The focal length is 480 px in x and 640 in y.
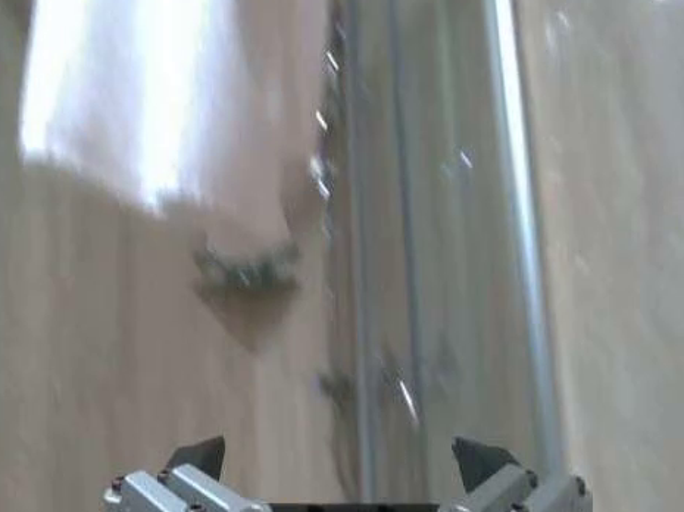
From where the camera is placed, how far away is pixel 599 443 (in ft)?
2.542

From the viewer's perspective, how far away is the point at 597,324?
2.605ft

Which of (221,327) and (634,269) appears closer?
(634,269)

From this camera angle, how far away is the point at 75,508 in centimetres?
97.5

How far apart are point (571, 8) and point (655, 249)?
1.143 ft

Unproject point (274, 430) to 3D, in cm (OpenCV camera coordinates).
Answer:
(-18.5, 35.2, 126.6)

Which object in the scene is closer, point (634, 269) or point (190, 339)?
point (634, 269)

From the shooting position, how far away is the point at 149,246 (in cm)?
121.9

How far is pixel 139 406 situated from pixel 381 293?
624 millimetres

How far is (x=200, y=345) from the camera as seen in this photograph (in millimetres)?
1275

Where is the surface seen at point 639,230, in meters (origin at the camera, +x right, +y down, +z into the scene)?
(0.459, -0.029, 0.773)

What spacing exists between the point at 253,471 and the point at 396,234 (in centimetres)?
65.2

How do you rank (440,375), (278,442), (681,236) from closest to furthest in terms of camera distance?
(681,236) < (440,375) < (278,442)

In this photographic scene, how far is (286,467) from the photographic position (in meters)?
1.225

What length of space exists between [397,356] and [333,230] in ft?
0.979

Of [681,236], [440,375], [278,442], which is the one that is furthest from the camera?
[278,442]

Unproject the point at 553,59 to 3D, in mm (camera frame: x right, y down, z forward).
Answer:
(373, -260, 887)

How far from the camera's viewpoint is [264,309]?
4.392 ft

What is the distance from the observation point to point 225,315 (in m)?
1.343

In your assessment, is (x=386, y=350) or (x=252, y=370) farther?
(x=252, y=370)

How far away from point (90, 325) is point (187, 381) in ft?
0.872

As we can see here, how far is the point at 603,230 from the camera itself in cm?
80.4

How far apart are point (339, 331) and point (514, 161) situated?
19.23 inches
